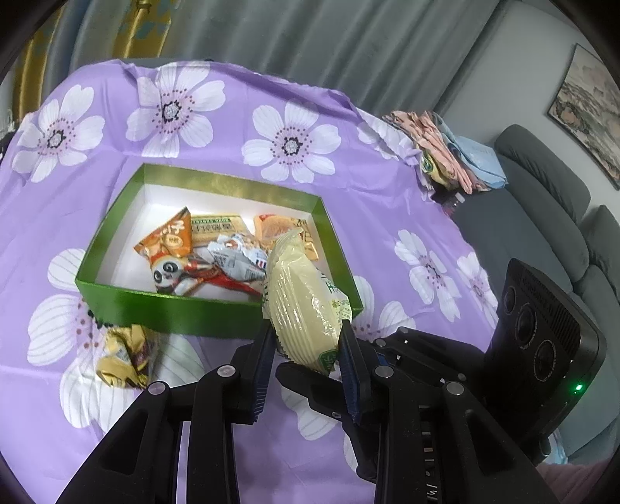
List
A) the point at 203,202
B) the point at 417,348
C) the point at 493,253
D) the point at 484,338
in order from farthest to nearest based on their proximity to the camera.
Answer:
the point at 493,253
the point at 484,338
the point at 203,202
the point at 417,348

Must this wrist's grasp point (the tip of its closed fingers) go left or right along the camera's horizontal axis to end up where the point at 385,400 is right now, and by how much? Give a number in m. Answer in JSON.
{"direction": "right", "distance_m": 0.026}

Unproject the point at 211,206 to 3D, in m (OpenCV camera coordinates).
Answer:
(-0.140, -0.084, 0.319)

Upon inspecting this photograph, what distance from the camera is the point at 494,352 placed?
101 millimetres

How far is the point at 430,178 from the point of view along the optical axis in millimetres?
703

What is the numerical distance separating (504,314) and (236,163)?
0.519 metres

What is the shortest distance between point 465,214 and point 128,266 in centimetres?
90.2

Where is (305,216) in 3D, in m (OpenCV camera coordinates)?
(-0.003, -0.075, 0.370)

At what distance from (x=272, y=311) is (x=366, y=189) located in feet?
1.794

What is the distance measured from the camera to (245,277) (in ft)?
0.764

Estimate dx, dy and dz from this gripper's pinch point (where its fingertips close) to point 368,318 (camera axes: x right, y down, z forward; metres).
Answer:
(0.084, 0.040, 0.186)

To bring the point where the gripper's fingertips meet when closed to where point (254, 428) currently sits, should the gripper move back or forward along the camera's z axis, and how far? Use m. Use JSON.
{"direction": "forward", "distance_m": 0.042}

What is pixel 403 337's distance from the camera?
0.478ft

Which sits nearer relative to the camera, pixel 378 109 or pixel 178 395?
pixel 178 395

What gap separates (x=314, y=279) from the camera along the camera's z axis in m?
0.103

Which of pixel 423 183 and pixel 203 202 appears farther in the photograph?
pixel 423 183

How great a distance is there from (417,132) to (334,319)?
792mm

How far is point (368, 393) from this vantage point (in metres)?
0.070

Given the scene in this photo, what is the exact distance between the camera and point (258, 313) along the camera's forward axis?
19.4 centimetres

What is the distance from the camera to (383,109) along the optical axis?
3.302 feet

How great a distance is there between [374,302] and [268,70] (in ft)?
2.980

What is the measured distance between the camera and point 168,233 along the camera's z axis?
21.4 cm

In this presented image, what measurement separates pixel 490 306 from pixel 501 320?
683 mm

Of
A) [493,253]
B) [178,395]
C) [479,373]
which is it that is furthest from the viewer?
[493,253]

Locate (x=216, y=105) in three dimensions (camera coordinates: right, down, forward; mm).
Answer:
(-194, -338, 398)

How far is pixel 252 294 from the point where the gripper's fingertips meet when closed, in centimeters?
13.2

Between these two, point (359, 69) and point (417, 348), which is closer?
point (417, 348)
